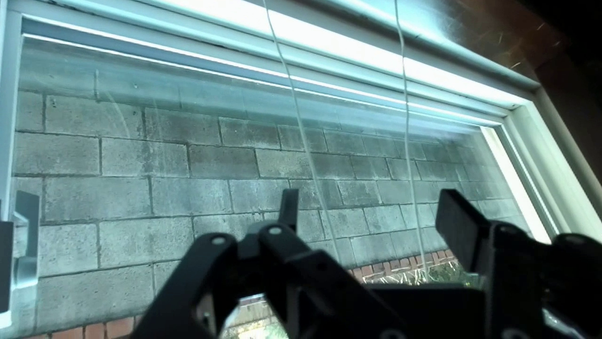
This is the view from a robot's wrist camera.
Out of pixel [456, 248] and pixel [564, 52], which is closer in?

pixel [456, 248]

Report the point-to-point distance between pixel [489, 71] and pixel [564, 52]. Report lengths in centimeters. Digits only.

11.1

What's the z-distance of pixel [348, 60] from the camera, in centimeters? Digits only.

42.9

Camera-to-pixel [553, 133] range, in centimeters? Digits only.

60.5

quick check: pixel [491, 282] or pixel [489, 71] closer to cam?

pixel [491, 282]

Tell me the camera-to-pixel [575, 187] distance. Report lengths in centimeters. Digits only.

58.3

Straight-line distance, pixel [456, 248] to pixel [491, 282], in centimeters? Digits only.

6.0

